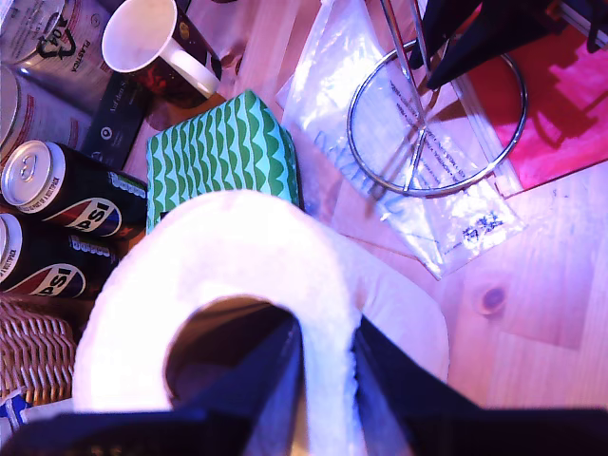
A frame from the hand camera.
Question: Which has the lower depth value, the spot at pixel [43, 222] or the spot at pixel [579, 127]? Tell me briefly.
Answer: The spot at pixel [579, 127] is the nearer one.

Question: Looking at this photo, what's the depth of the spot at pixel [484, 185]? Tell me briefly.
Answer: It's about 12.3 inches away.

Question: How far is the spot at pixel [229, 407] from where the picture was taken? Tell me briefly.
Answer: Close to 3.2 inches.

